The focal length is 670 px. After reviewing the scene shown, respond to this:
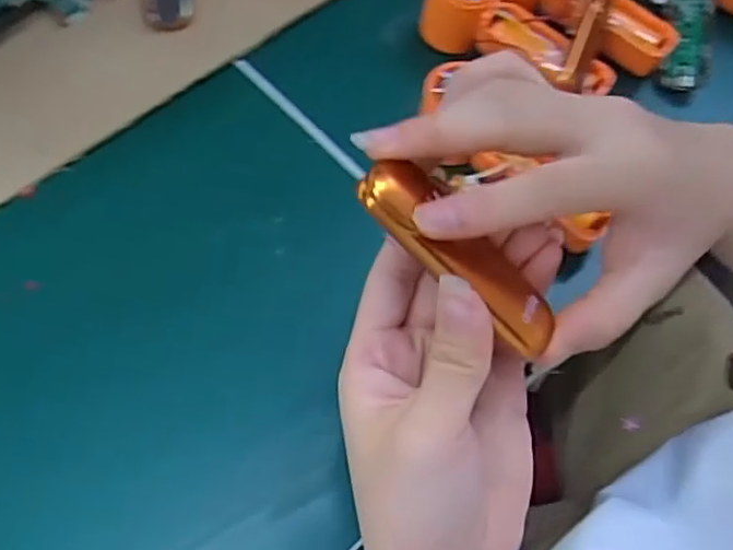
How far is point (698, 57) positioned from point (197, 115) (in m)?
0.325

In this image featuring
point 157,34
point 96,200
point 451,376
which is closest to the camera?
point 451,376

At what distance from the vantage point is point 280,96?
1.394ft

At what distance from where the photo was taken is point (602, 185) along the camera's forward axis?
0.716 feet

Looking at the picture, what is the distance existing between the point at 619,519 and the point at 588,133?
0.623 feet

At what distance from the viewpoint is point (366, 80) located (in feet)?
1.450

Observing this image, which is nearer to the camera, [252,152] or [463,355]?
[463,355]

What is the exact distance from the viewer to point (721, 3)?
0.464 metres

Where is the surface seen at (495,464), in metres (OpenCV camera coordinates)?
(0.045, 0.067, 0.237)

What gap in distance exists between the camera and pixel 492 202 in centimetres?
20.9

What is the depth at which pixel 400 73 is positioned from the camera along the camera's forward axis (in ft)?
1.462

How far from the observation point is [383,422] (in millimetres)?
228

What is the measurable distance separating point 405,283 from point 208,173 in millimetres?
218

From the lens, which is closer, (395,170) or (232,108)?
(395,170)

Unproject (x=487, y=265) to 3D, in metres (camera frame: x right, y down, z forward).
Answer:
(0.044, -0.003, 0.243)

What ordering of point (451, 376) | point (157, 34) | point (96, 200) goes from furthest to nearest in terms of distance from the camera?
point (157, 34), point (96, 200), point (451, 376)

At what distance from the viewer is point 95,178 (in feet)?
1.300

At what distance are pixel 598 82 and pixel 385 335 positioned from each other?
10.26 inches

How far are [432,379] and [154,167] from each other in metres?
0.266

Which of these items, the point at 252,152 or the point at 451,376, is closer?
the point at 451,376

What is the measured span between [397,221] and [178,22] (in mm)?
294

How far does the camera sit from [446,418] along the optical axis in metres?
0.214

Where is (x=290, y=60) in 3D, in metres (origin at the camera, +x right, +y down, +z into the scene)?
(-0.051, -0.141, 0.439)
